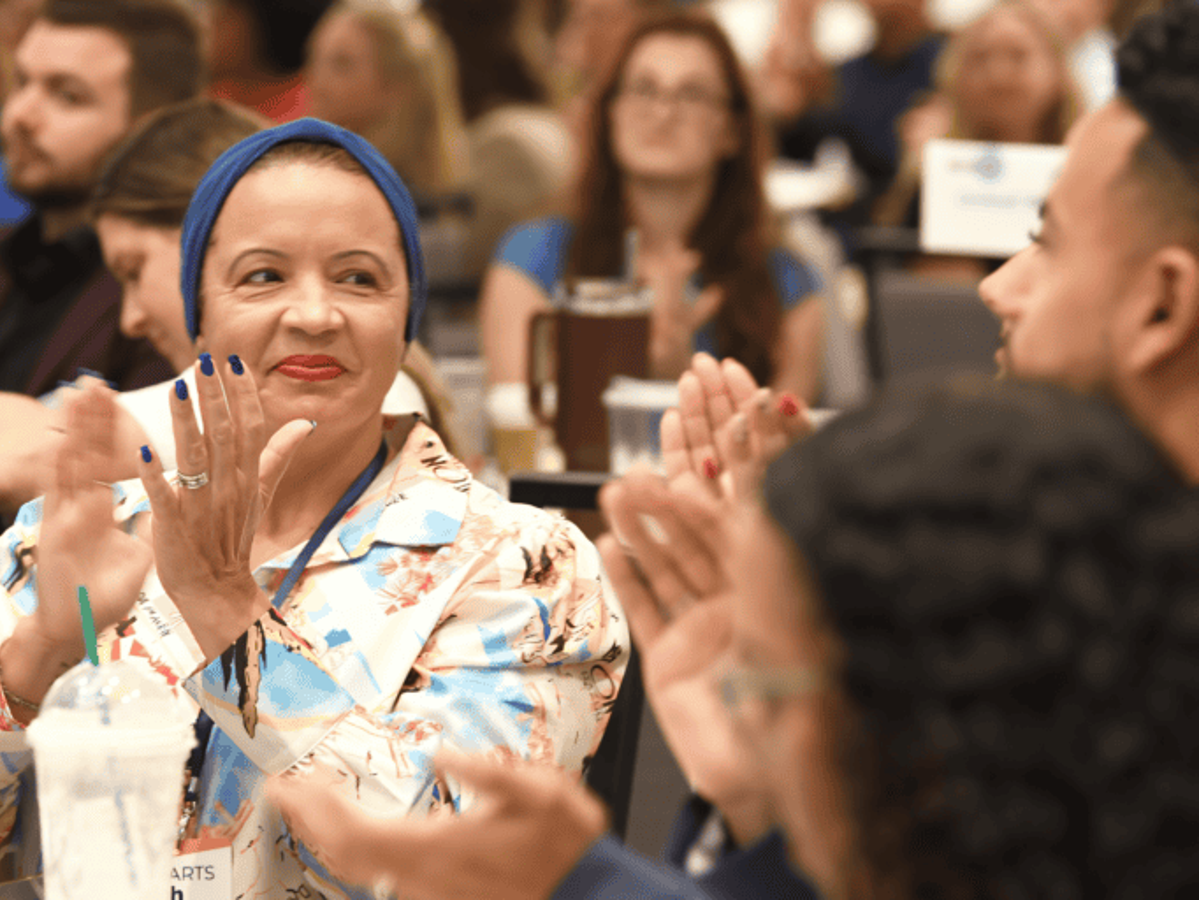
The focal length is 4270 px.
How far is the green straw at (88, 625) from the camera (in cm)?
282.0
